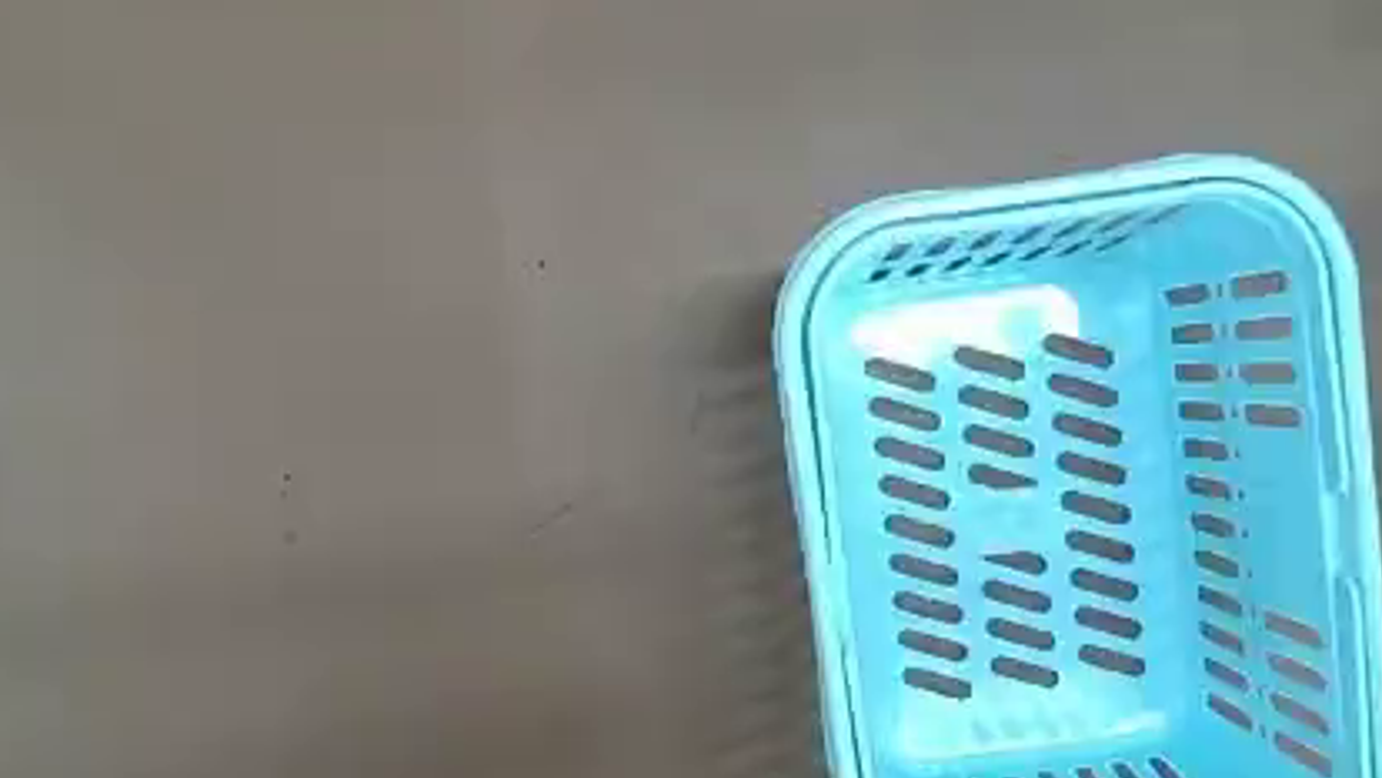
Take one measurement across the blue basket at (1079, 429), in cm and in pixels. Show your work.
True span ≈ 19.5 cm
Opposite edges: (813, 592), (1376, 522)
Apparent span = sqrt((1376 - 813)^2 + (592 - 522)^2) = 567 px
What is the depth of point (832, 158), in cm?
58.0
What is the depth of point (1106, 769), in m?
0.58
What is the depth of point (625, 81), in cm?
57.8
